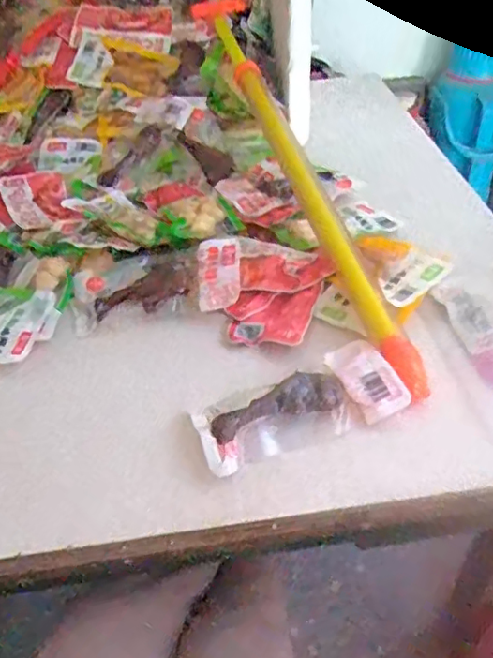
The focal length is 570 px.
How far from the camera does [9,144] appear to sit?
0.719m

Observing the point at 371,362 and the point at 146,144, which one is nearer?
the point at 371,362

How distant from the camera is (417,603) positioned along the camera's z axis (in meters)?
0.755

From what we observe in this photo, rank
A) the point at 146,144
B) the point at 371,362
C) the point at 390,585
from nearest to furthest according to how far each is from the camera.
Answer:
the point at 371,362 → the point at 146,144 → the point at 390,585

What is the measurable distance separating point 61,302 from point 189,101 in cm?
32.7

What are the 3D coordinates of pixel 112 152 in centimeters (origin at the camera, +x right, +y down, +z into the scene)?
(-16.9, -22.1, 71.5)

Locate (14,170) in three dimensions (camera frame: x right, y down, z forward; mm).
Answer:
(-285, -195, 701)

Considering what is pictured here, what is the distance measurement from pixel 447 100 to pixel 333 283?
0.718 meters

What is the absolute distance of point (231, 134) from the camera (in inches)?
28.00

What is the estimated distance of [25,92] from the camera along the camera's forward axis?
2.418 ft

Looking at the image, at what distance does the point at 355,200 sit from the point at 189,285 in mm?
242

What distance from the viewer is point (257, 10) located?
79.9 centimetres

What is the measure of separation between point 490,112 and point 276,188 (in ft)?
2.160

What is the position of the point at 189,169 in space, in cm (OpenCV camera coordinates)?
(-7.1, -20.0, 71.5)

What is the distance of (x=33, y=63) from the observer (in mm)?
752

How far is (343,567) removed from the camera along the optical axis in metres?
0.813

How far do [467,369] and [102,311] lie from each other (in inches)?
13.12

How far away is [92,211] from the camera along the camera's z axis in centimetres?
60.0

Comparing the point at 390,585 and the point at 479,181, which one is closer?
the point at 390,585

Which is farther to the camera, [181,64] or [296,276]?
[181,64]

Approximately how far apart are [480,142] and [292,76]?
1.839ft

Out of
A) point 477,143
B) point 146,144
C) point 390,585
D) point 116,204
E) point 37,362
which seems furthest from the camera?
point 477,143

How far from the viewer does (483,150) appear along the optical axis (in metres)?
1.098
